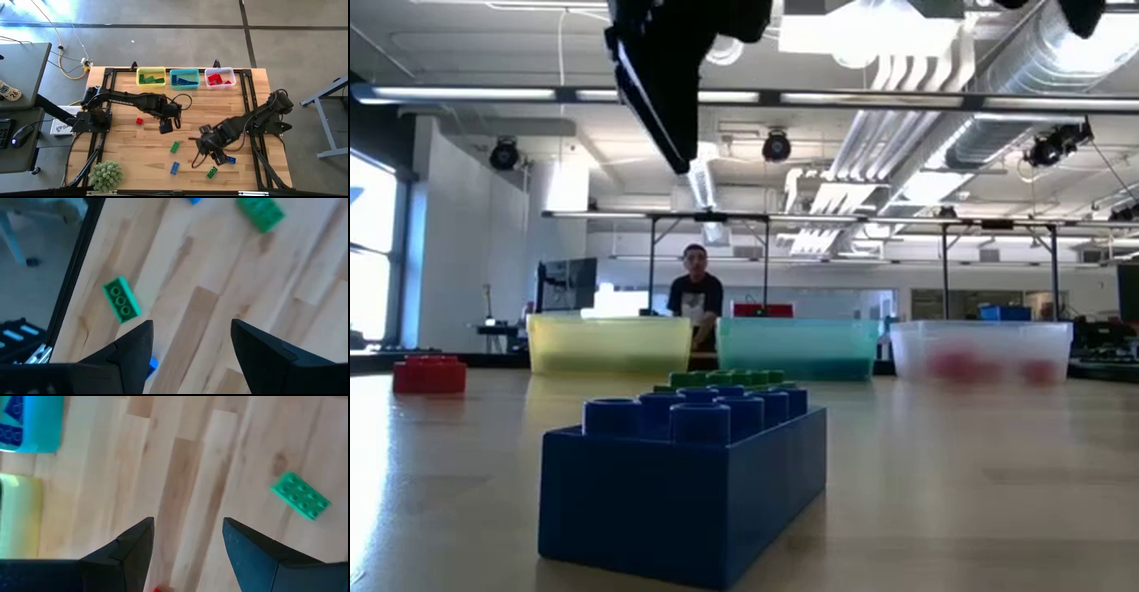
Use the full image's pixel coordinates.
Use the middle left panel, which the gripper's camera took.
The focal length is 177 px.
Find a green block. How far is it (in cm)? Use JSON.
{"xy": [122, 300], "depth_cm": 26.8}
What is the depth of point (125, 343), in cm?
7.4
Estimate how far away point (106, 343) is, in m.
0.297
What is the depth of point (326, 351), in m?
0.272
